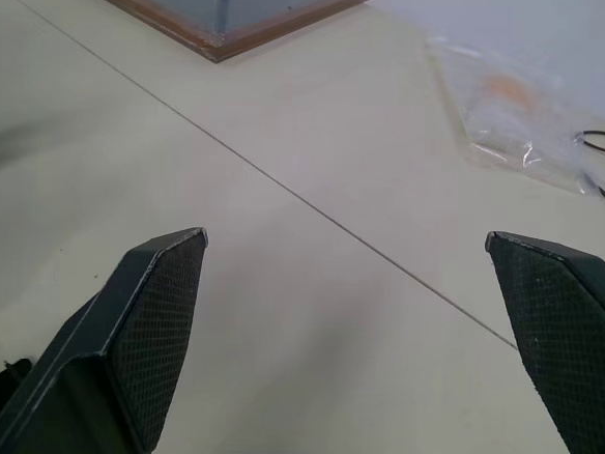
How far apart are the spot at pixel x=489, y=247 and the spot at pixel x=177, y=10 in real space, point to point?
My estimate is 434 mm.
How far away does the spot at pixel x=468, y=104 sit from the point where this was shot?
The depth is 399 mm.
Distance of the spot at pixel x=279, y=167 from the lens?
Close to 300 mm.
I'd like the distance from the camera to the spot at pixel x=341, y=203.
Around 287 mm.
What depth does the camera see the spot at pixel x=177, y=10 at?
Maybe 421 mm.
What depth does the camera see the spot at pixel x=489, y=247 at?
I'd say 104 mm.
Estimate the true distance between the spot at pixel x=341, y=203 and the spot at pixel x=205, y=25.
The distance is about 261 mm.
